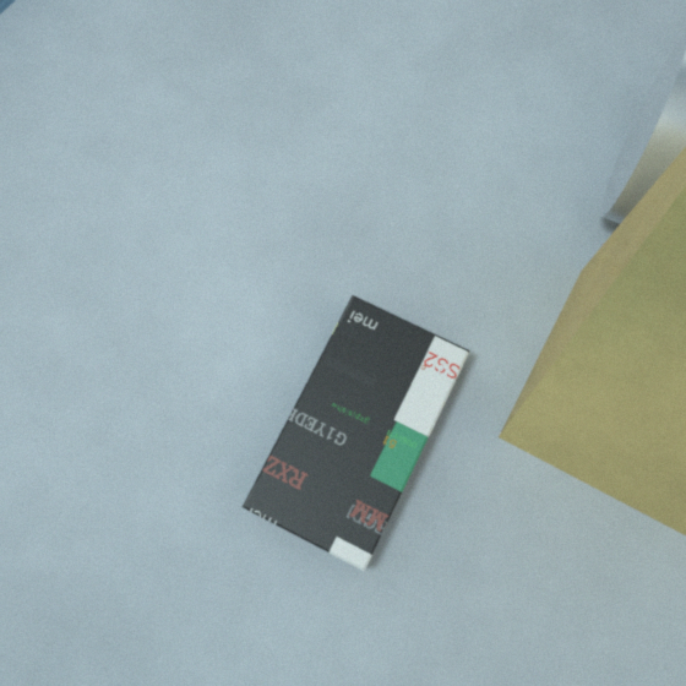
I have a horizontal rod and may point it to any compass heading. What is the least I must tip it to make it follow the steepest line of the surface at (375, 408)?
0°

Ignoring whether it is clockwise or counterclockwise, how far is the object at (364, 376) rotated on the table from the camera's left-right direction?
63°

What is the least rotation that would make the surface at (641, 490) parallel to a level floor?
70°

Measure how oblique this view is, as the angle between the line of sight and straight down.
13°

